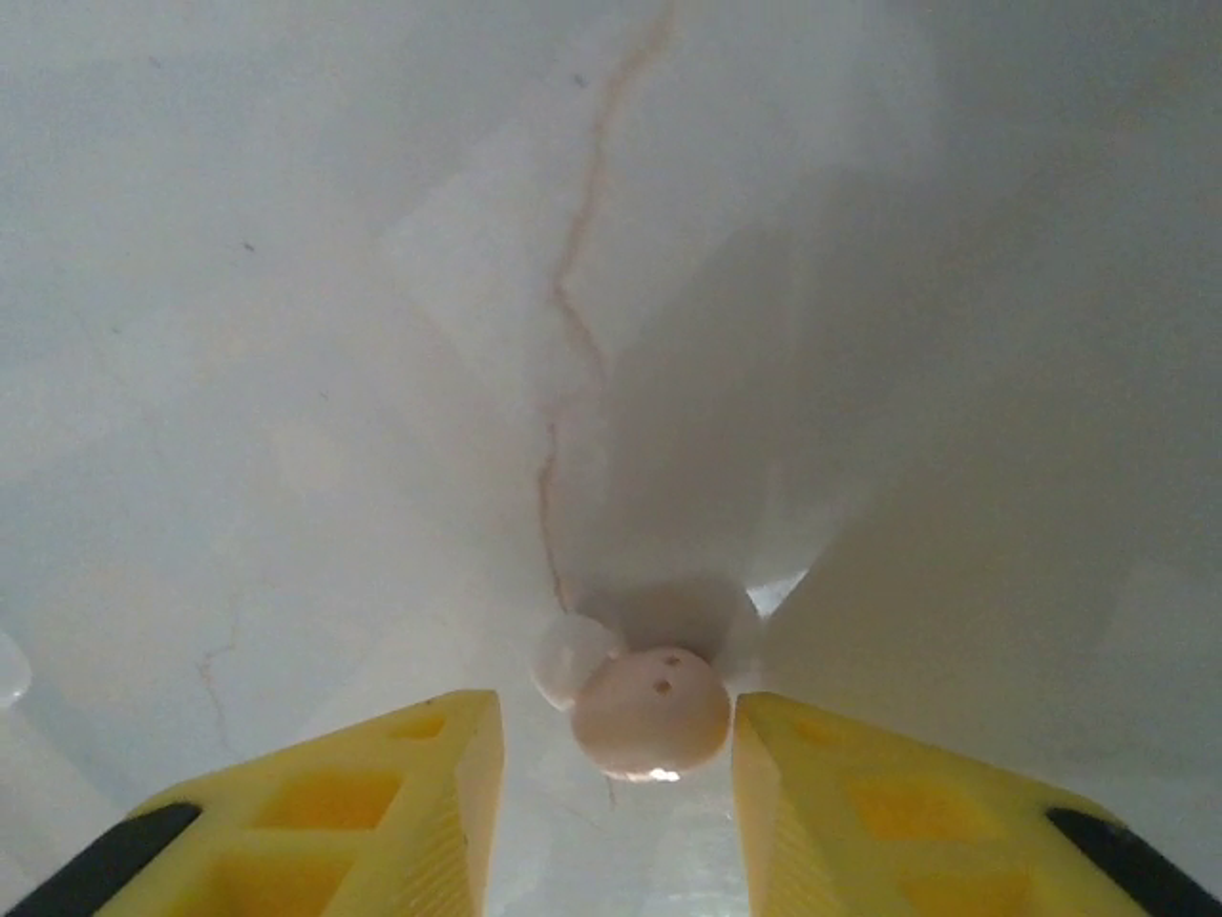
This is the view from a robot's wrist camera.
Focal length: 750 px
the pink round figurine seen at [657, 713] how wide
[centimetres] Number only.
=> 2.0
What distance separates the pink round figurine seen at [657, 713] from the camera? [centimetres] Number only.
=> 8.9
